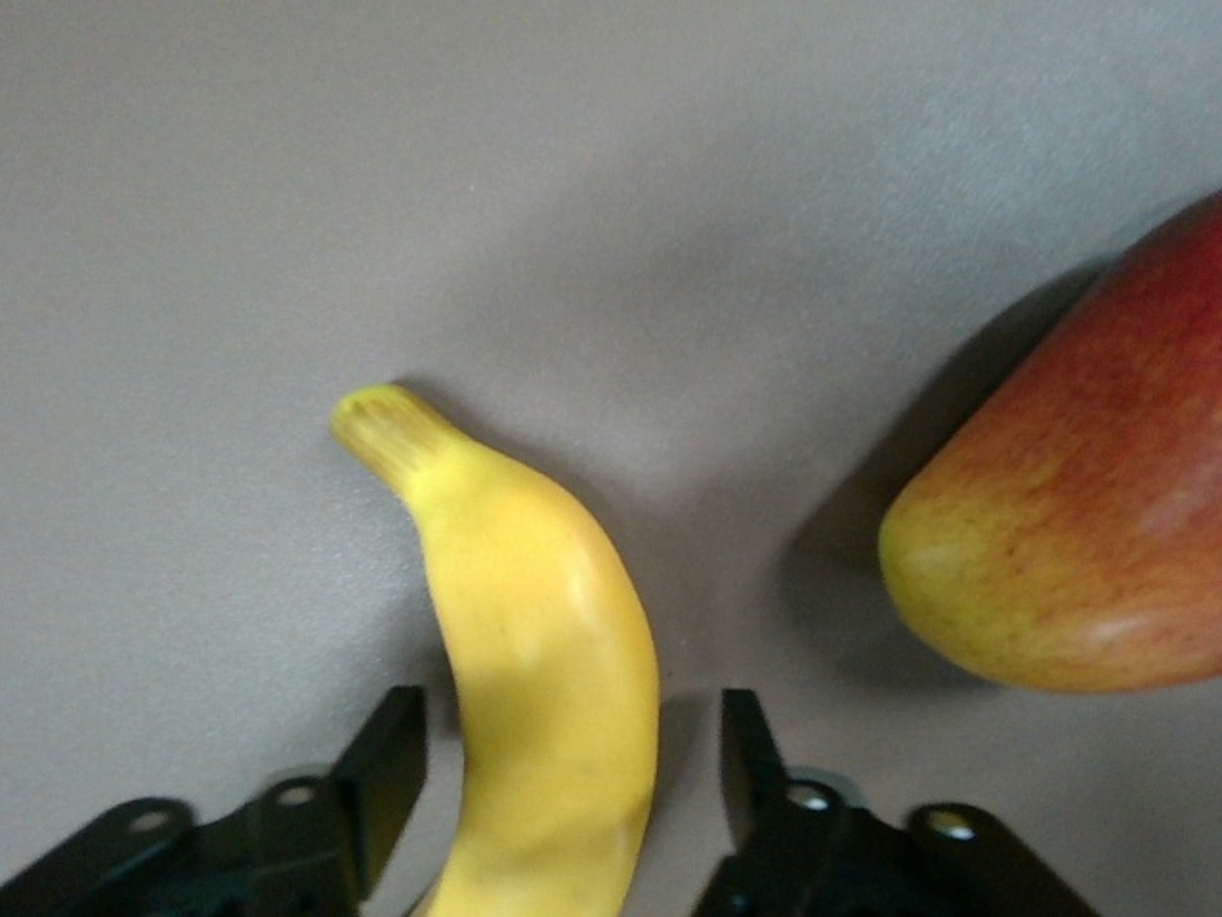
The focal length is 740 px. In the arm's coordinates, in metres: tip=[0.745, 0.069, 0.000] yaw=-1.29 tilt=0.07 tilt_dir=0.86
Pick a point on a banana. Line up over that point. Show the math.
Banana: pixel (539, 667)
Going straight down, the gripper lands at: (570, 746)
Gap right in the image ≈ -0.003 m
Gap up in the image ≈ 0.027 m
Image right, in the arm's axes = (cos(yaw), sin(yaw)) = (cos(-1.29), sin(-1.29)) = (0.277, -0.961)
Image up, in the arm's axes = (-sin(yaw), cos(yaw)) = (0.961, 0.277)
Move = gap right × image right + gap up × image up = -0.003 × (0.277, -0.961) + 0.027 × (0.961, 0.277) = (0.025, 0.010) m
New position = tip + move = (0.745, 0.069) + (0.025, 0.010) = (0.770, 0.079) m
Distance to move = √(0.025² + 0.010²) = 0.027 m
Already lined up (within 0.02 m)? 0.027 ≥ 0.02, so no
